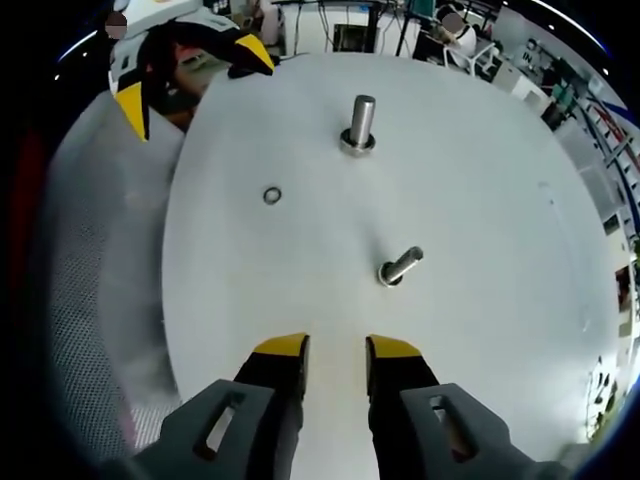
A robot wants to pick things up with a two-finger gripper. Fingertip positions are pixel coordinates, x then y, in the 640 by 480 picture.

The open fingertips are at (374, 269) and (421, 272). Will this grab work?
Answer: Yes

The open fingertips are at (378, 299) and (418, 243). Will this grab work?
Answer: Yes

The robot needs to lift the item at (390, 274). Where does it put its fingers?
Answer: [[367, 268], [427, 266]]

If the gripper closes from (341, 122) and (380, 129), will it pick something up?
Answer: Yes

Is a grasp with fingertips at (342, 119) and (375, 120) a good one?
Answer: Yes

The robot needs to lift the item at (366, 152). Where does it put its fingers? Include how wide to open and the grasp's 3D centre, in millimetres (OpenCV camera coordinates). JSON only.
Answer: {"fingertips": [[336, 119], [385, 131]], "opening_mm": 49, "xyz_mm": [30, -114, 179]}

